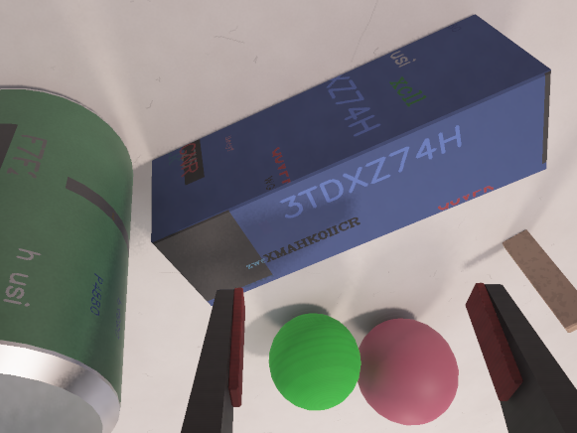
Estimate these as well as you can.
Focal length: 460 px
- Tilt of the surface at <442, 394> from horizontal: 36 deg
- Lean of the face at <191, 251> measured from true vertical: 90 deg
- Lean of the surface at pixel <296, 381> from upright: 40 deg
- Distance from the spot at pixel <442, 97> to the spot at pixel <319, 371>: 6.7 inches
